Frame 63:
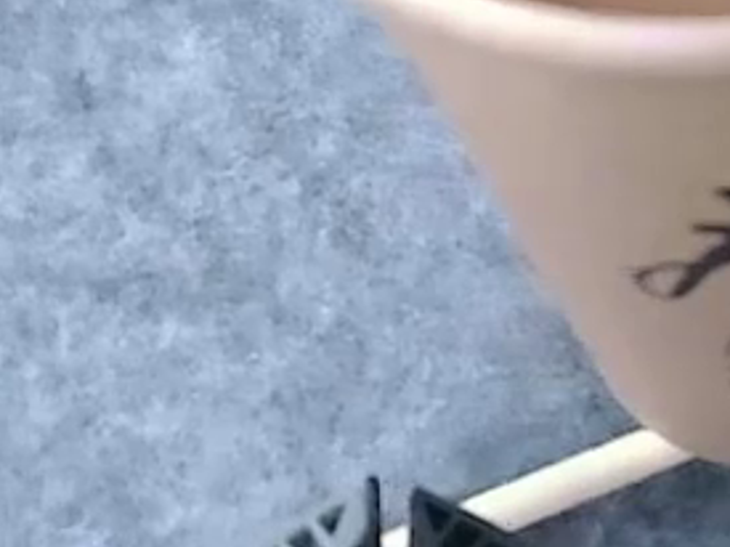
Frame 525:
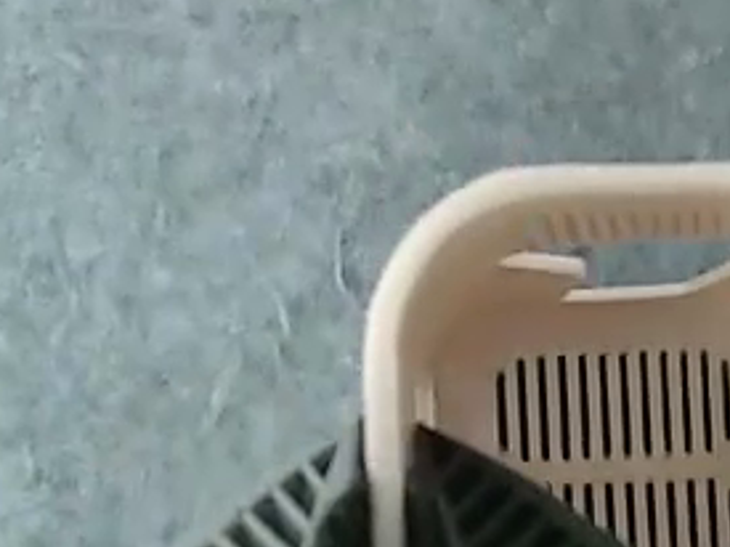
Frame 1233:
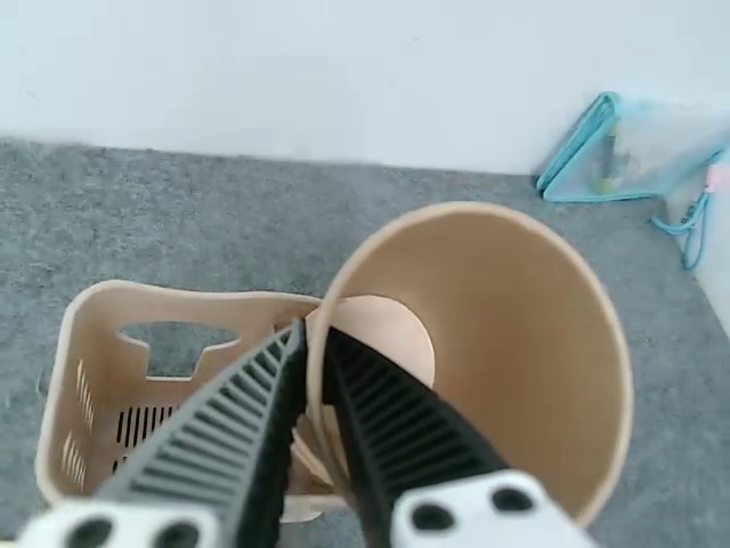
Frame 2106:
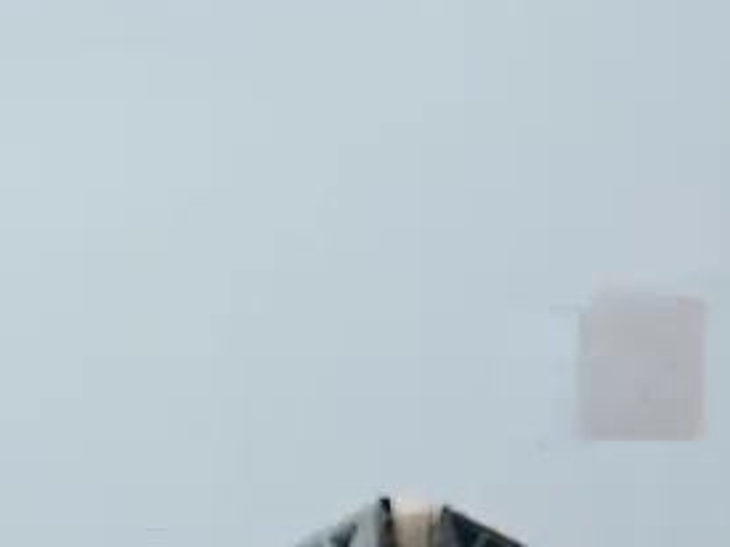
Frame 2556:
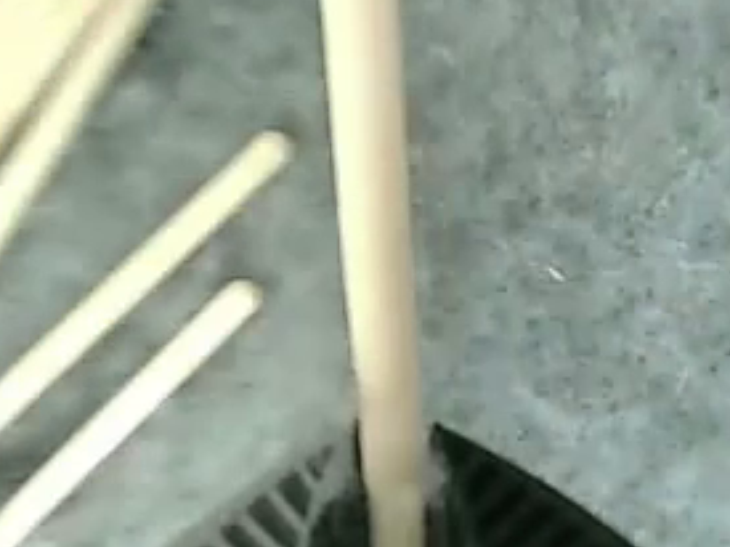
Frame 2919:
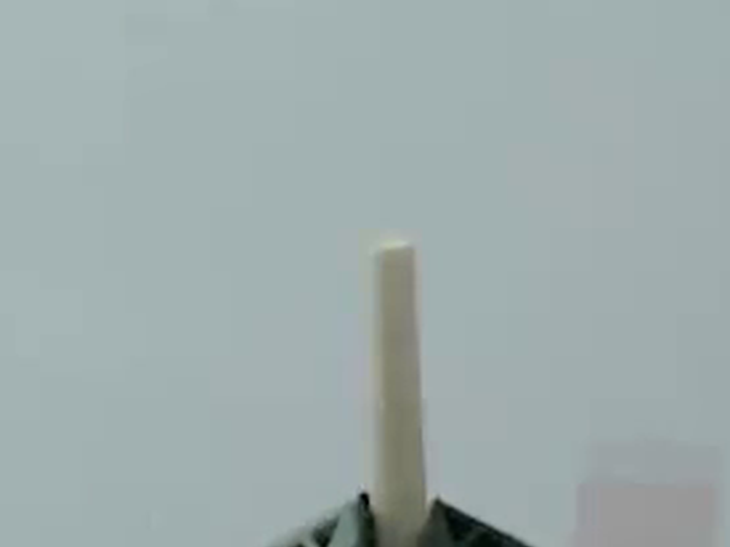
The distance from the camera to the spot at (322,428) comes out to 0.408 meters.
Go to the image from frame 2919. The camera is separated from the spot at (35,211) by 0.402 meters.
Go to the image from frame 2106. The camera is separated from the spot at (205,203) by 0.402 meters.
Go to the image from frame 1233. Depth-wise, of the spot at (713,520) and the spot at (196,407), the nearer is the spot at (196,407).
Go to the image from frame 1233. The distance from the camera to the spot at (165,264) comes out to 0.371 meters.
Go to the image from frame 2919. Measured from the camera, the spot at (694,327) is 0.435 meters away.
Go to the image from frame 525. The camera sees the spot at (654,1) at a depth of 0.240 meters.
